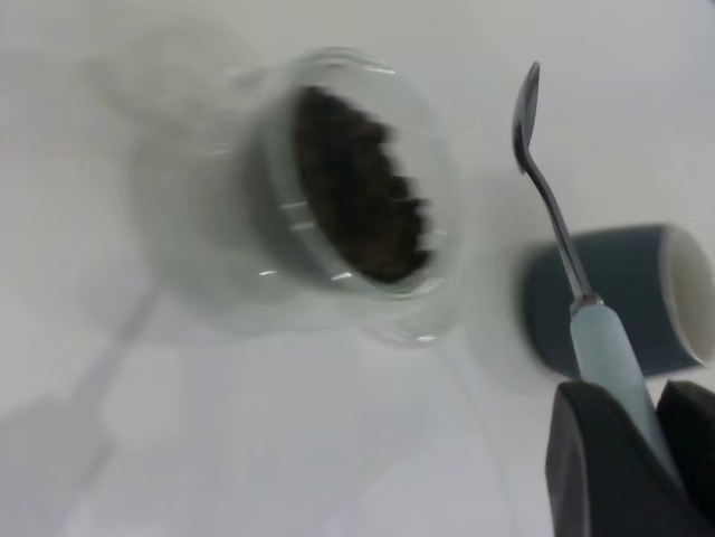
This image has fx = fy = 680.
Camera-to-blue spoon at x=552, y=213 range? About 48.2 cm from the camera.
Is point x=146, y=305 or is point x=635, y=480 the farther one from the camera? Point x=146, y=305 is more distant.
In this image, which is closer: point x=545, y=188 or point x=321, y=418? The closer one is point x=321, y=418.
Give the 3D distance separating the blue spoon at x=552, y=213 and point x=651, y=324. Roughly 13.7 cm in a straight line.
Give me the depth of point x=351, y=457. About 31.7 cm.
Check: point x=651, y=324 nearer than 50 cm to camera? Yes
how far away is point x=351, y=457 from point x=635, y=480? Around 23.6 cm.
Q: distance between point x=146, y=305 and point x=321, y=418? Close to 9.5 cm.
